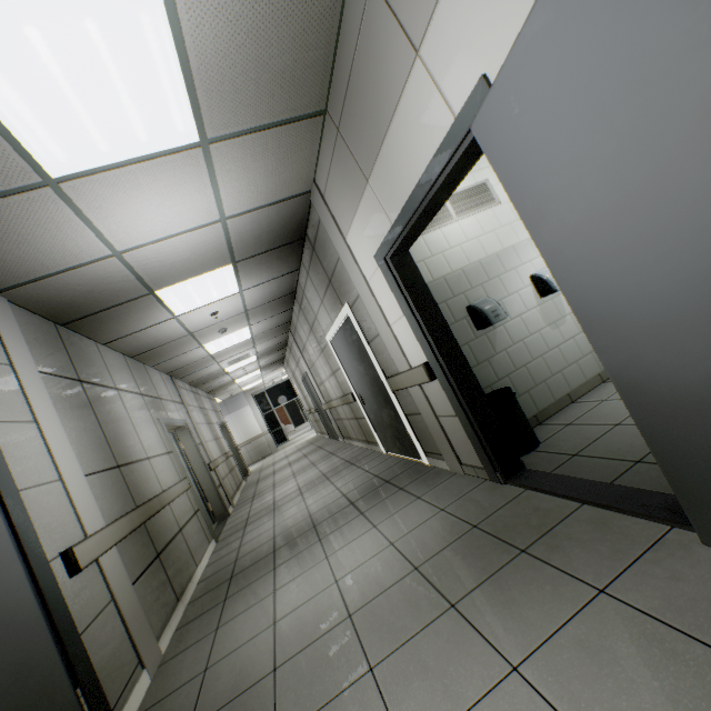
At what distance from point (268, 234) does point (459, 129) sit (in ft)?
9.63

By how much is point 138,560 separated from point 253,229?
3453 millimetres

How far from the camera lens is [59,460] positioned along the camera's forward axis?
9.06ft

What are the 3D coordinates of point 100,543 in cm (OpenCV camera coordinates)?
(-195, 144, 272)

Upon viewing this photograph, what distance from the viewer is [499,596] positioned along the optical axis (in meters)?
1.77

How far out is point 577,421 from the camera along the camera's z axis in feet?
11.0

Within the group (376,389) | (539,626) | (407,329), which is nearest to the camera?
(539,626)

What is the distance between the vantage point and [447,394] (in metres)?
3.05

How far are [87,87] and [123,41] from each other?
0.32m

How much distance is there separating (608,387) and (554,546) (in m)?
2.59

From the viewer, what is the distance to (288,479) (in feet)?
26.4

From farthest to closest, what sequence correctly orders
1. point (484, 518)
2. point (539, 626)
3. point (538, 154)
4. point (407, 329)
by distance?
point (407, 329) → point (484, 518) → point (539, 626) → point (538, 154)

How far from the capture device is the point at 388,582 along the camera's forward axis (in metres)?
2.34

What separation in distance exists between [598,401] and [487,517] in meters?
1.95

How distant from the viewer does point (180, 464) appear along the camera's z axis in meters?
5.66

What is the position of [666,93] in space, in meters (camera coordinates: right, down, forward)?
(0.78, -0.66, 0.89)

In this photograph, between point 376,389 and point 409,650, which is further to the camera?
point 376,389

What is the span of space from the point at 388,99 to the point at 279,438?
1978cm

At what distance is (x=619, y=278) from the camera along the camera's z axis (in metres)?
1.25

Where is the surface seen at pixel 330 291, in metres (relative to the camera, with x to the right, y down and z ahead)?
(-0.34, -0.87, 4.84)

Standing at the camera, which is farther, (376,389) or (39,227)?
(376,389)

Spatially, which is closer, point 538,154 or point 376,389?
point 538,154

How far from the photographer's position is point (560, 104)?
1159mm
